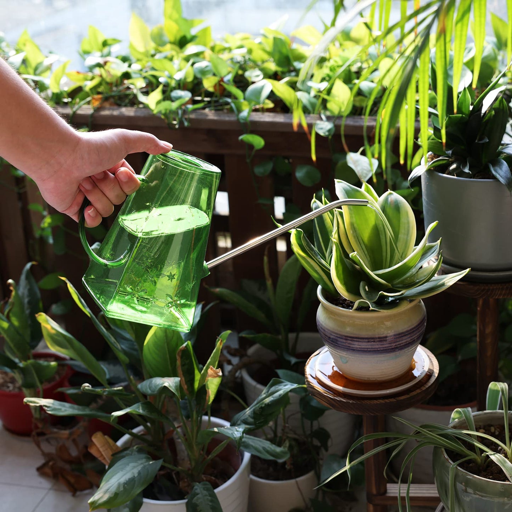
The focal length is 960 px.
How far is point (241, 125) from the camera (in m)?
1.512
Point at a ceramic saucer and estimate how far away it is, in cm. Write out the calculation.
Pixel: (370, 387)
Edges: (316, 377), (426, 372)
Span in the image = √((426 − 316)² + (377 − 372)²) = 110 px
Physical span ≈ 12.9 cm
Depth = focal length × physical span / span in the image = 960 × 12.9 / 110 = 112.6 cm
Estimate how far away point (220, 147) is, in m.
1.561
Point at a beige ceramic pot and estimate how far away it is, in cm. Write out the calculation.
Pixel: (371, 338)
Edges: (320, 335), (420, 340)
Span in the image = √((420 − 320)² + (340 − 335)²) = 100 px
Physical span ≈ 11.3 cm
Depth = focal length × physical span / span in the image = 960 × 11.3 / 100 = 108.5 cm
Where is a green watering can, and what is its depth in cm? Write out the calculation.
Pixel: (165, 243)
Edges: (101, 309), (220, 172)
Span in the image = √((220 − 101)² + (309 − 172)²) = 181 px
Physical span ≈ 17.6 cm
Depth = focal length × physical span / span in the image = 960 × 17.6 / 181 = 93.3 cm
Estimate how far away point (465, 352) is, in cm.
145.9
